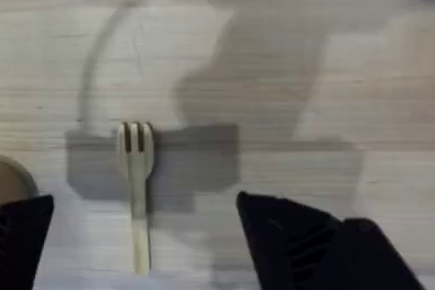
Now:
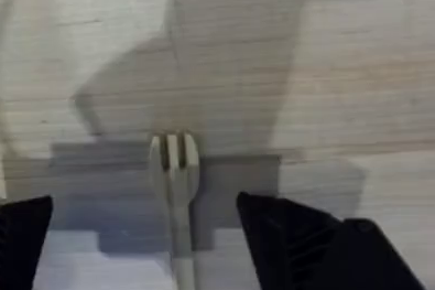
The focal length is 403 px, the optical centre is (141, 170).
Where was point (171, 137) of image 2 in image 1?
[133, 126]
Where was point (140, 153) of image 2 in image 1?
[110, 137]
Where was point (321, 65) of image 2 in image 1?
[245, 79]
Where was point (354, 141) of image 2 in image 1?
[271, 139]
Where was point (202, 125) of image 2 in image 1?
[157, 118]
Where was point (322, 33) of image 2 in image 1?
[245, 55]
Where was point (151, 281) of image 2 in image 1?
[115, 244]
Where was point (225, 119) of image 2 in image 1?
[175, 115]
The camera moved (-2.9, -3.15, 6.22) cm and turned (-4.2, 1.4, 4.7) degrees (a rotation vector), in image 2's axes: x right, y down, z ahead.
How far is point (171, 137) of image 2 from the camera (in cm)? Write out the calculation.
In image 1: (133, 126)
Lens distortion: small
Corrected for the turn = (133, 126) rotated by (4.2, -1.4, -4.7) degrees = (118, 97)
Parallax in x = 118 - 171 = -53 px
Pixels from centre = 118 - 141 = -23 px
Depth = (focal length × move right - pixels from centre × move ahead) / parallax = (403 × (-2.9) - (-23) × 6.22) / (-53) = (-1168.7 - (-143.06)) / (-53) = -1025.64 / (-53) = 19.4 cm
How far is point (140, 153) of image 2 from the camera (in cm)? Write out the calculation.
In image 1: (110, 137)
Lens distortion: small
Corrected for the turn = (110, 137) rotated by (4.2, -1.4, -4.7) degrees = (96, 110)
Parallax in x = 96 - 140 = -44 px
Pixels from centre = 96 - 141 = -45 px
Depth = (focal length × move right - pixels from centre × move ahead) / parallax = (403 × (-2.9) - (-45) × 6.22) / (-44) = (-1168.7 - (-279.9)) / (-44) = -888.8 / (-44) = 20.2 cm
